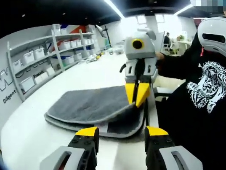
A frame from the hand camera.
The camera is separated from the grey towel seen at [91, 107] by 25.8cm.
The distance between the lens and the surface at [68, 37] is 289.7cm.
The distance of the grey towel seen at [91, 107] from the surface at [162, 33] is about 109.3cm.
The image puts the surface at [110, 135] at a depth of 16.1cm.
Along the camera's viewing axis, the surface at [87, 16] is 363.5cm out.
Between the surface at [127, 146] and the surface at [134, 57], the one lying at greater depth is the surface at [134, 57].
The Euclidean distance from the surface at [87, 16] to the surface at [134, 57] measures 514.4cm.
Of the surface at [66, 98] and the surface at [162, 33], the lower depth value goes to the surface at [66, 98].
